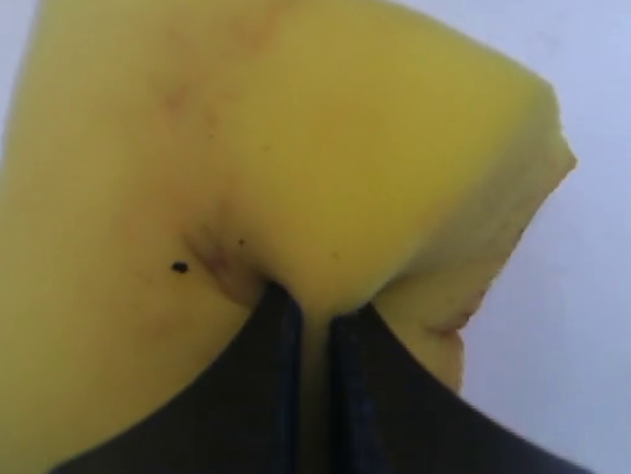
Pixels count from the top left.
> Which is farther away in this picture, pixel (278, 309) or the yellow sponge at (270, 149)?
the yellow sponge at (270, 149)
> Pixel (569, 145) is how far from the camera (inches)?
about 6.3 in
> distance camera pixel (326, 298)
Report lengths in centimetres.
about 10.7 cm
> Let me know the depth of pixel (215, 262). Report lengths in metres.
about 0.129 m
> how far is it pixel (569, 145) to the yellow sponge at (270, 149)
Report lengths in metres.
about 0.084 m
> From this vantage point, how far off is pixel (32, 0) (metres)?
about 0.191 m
